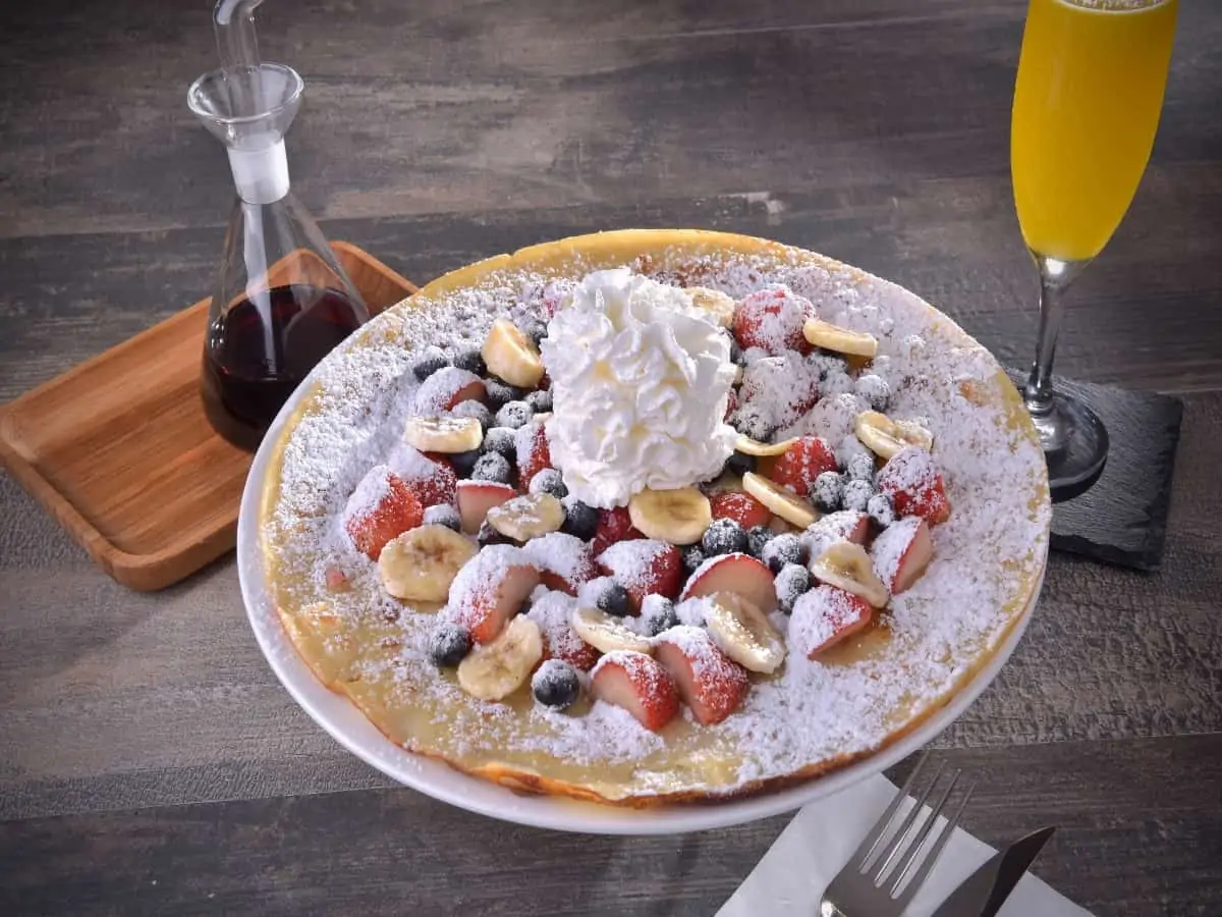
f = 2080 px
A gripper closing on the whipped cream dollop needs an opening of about 6.5 cm.
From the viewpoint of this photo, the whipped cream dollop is 75.0 cm away.
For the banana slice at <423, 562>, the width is 3.3 cm.
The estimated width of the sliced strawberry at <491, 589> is 2.4 cm.
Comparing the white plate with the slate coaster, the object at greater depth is the slate coaster.
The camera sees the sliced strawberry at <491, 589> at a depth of 70.8 cm.
